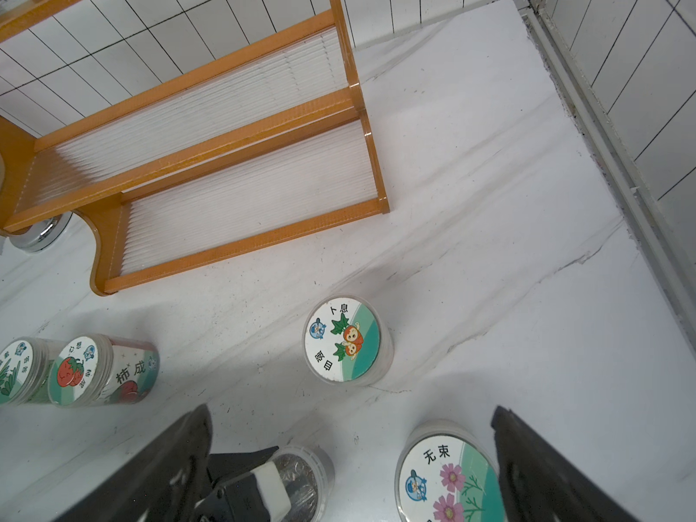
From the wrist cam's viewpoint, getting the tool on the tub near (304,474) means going down.
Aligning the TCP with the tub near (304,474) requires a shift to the left.
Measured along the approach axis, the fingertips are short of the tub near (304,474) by 0.097 metres.
